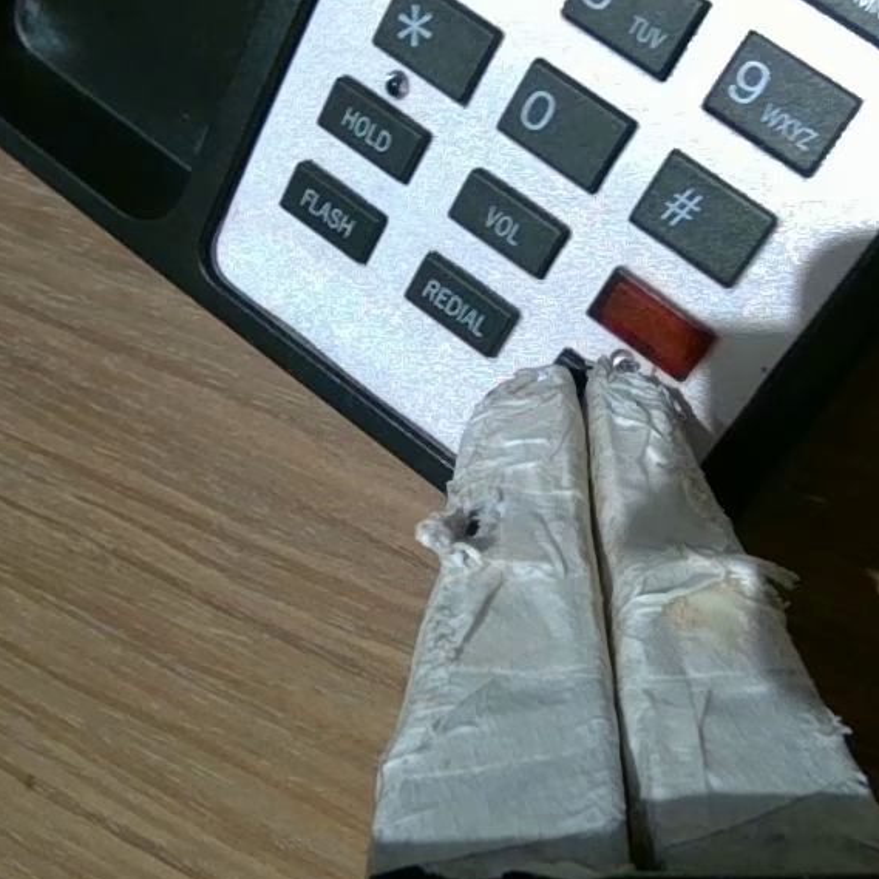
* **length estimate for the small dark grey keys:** 1.5 cm.
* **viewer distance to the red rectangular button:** 11.9 cm.
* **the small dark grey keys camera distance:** 11.7 cm.
